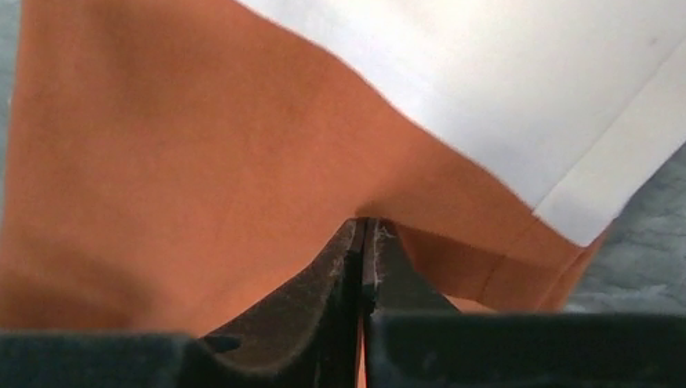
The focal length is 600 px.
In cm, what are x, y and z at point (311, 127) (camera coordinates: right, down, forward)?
(-0.7, -1.6, 14.4)

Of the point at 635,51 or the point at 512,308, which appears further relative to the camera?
the point at 512,308

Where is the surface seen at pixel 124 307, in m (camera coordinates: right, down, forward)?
(-0.077, 0.040, 0.222)

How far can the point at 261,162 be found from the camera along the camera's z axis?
15.6 centimetres

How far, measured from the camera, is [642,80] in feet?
0.343

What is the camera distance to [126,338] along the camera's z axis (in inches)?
1.42

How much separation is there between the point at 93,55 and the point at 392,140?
86 millimetres

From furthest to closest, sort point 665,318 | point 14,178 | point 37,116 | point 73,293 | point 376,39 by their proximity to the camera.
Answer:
point 73,293 → point 14,178 → point 37,116 → point 376,39 → point 665,318

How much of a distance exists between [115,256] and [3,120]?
5.8 cm

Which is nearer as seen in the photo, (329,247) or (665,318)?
(665,318)

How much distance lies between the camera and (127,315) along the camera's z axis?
0.225 meters

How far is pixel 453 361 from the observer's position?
0.034m

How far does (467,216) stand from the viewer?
0.135 metres

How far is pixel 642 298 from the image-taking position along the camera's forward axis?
13.0 centimetres

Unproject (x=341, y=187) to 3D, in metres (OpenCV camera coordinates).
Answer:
(0.000, -0.002, 0.148)

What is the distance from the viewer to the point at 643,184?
4.59 inches

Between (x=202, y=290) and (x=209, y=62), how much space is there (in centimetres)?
8.0

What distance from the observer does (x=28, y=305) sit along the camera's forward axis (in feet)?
0.804

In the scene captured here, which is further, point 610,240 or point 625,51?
point 610,240

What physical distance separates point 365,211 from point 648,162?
6.6 cm

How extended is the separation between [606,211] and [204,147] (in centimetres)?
10.2

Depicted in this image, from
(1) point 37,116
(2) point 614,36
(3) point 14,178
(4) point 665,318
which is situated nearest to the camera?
(4) point 665,318

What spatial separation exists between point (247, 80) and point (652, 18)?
0.296 ft
